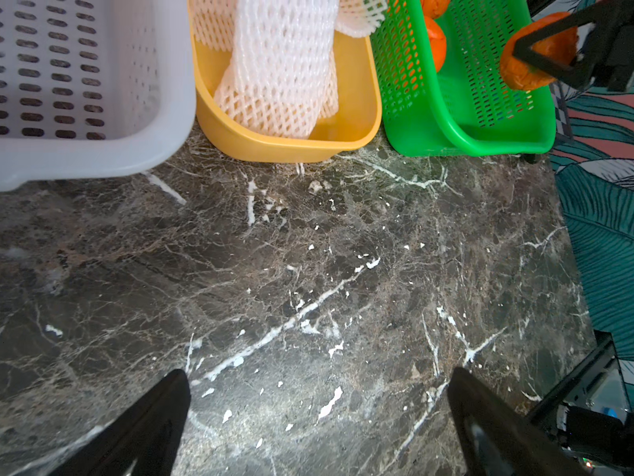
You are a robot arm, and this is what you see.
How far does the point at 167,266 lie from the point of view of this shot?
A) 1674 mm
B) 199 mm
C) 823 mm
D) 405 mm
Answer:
B
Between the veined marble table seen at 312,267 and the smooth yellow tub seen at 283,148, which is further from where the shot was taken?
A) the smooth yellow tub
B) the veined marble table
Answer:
B
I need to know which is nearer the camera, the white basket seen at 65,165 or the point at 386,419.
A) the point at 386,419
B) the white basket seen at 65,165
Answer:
B
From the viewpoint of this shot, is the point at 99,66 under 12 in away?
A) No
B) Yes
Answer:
B
